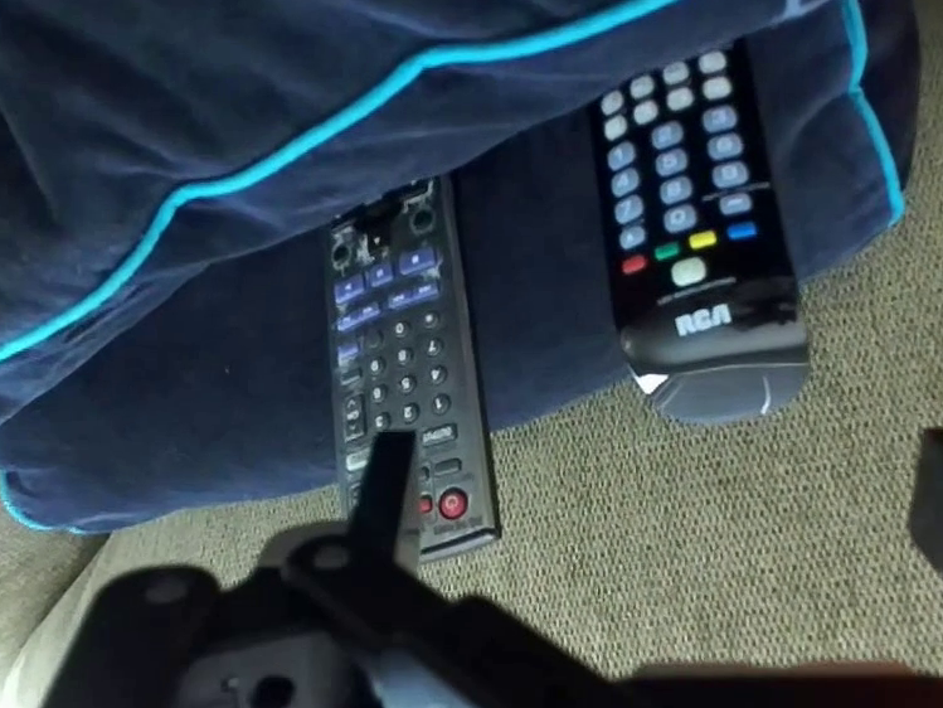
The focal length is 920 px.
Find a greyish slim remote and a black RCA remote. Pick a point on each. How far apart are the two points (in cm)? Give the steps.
Greyish slim remote: at (411, 360), depth ≈ 27.6 cm
Black RCA remote: at (706, 292), depth ≈ 22.8 cm
Offset across the image ≈ 8.0 cm
Depth offset = 27.6 - 22.8 = 4.8 cm
Distance = sqrt(offset across the image^2 + depth offset^2) = sqrt(8.0^2 + 4.8^2) = 9.3 cm
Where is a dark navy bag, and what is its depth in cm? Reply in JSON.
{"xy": [66, 108], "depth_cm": 18.4}
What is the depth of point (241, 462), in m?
0.364
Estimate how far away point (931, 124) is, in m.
0.411
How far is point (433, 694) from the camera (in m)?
0.088
